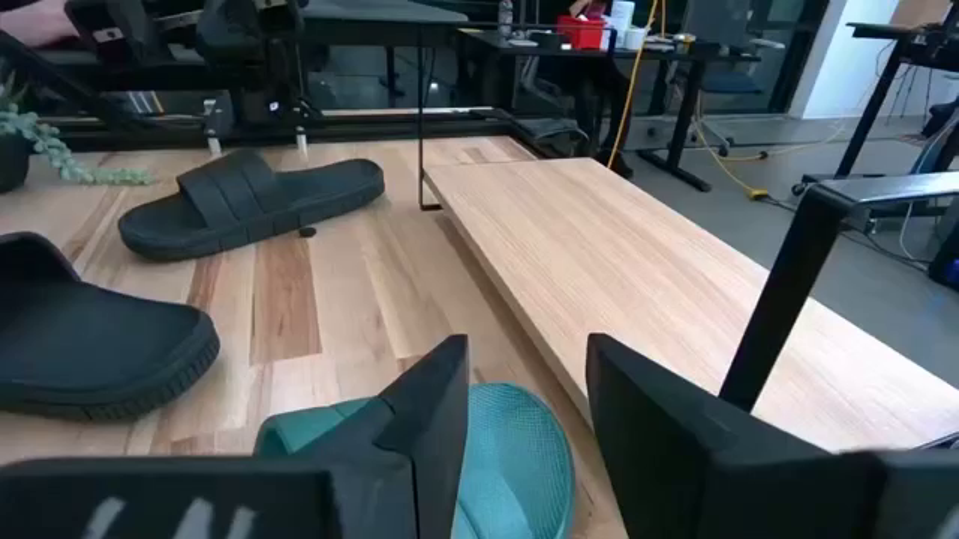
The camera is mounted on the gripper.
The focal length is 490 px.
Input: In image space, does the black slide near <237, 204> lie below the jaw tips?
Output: No.
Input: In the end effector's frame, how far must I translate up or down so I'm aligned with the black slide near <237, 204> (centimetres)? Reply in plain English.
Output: Go 3.5 cm down.
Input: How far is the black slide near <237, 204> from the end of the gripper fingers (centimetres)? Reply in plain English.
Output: That's about 37.8 cm.
